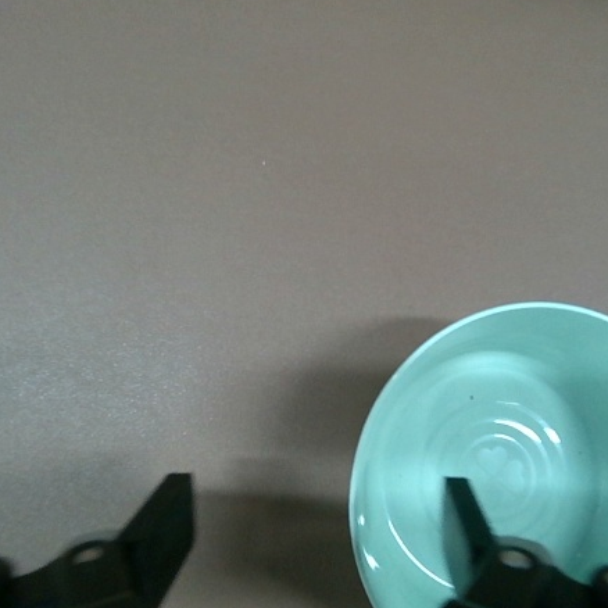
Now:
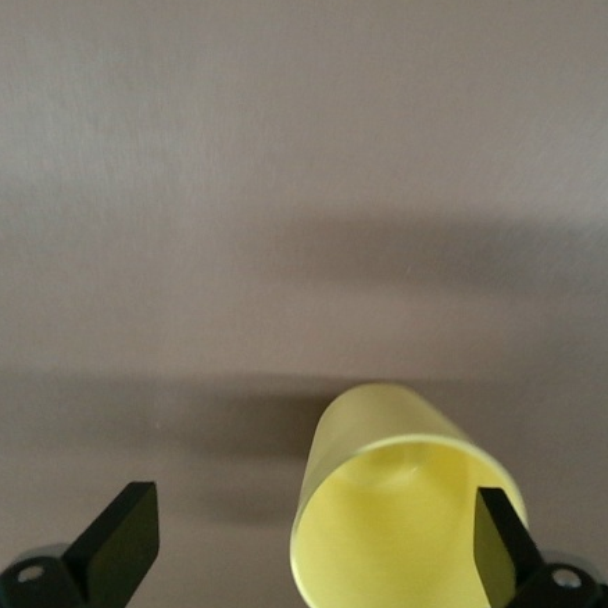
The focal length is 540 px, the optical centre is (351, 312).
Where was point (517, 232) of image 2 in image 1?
out of view
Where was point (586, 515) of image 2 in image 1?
out of view
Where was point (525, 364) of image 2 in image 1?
out of view
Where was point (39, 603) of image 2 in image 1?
on the gripper
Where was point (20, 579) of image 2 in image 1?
on the gripper
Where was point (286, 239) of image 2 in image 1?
out of view
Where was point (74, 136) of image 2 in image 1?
out of view
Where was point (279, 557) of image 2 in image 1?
out of view
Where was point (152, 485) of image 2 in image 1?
on the gripper
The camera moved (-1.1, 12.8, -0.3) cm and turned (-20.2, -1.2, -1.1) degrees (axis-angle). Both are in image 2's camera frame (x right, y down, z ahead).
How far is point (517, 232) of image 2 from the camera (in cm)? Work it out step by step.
Same point in image 1: out of view, so can't triangulate
Depth ~ 23.6 cm
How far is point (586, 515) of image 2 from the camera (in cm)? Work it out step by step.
Same point in image 1: out of view, so can't triangulate
Depth ~ 26.6 cm
